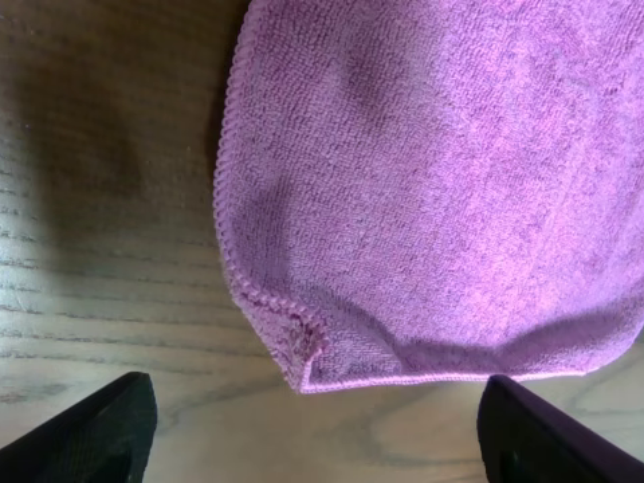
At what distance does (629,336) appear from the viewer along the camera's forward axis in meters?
0.271

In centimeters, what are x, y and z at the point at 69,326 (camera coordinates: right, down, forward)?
(-7.8, 2.6, 13.1)

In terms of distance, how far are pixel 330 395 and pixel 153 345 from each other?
87 mm

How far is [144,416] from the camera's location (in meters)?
0.091

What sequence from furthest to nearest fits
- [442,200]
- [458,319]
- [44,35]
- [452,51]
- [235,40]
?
[458,319] → [442,200] → [452,51] → [235,40] → [44,35]

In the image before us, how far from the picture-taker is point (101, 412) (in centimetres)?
7.3

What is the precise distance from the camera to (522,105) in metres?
0.190

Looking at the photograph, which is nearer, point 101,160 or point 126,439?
point 126,439

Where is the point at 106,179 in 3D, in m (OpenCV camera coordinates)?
(-0.061, -0.018, 0.122)

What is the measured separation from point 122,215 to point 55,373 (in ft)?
0.183

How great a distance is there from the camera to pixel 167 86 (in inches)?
4.78

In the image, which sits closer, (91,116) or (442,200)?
(91,116)

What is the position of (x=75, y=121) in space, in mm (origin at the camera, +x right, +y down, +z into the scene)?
(-65, -32, 114)

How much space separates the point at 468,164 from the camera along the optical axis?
188 millimetres

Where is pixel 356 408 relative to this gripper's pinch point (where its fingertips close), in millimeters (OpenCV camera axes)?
(19, 47, 114)

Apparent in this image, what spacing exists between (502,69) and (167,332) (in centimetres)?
16.4

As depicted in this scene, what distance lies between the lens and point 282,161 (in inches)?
5.76

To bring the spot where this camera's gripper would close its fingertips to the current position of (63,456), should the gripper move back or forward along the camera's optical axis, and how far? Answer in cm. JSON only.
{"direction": "back", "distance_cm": 3.3}

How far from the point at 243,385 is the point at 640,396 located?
1.286ft

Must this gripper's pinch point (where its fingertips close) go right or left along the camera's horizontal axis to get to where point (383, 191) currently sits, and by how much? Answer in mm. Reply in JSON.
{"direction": "right", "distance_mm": 27}

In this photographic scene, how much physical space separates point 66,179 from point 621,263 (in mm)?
299

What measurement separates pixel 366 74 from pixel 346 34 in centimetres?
1.5

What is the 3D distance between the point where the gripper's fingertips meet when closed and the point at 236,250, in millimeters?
58

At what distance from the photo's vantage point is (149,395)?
0.313 ft

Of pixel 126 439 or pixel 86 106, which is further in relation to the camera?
pixel 86 106

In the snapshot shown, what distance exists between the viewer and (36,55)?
105 millimetres

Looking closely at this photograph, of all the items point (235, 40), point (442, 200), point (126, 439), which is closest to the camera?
point (126, 439)
